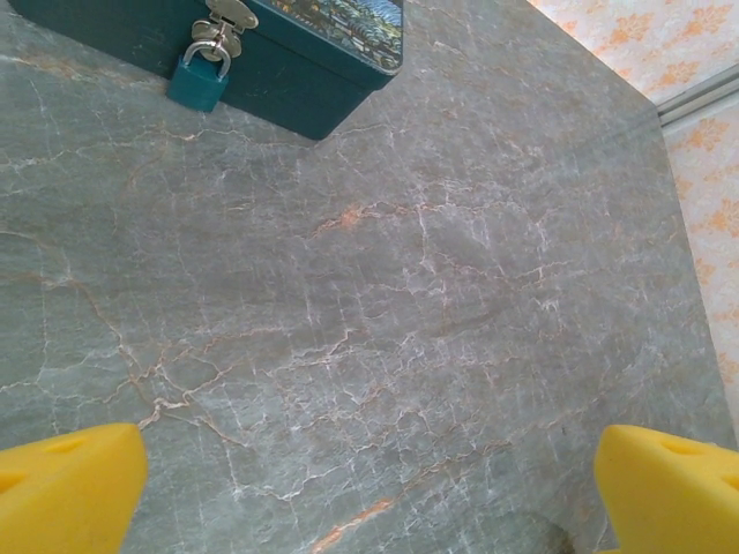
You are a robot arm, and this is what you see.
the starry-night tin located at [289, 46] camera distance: 21 centimetres
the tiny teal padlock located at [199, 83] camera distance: 23 centimetres
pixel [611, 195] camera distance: 52 centimetres
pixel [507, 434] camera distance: 32 centimetres
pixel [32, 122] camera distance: 20 centimetres
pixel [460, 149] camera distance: 37 centimetres
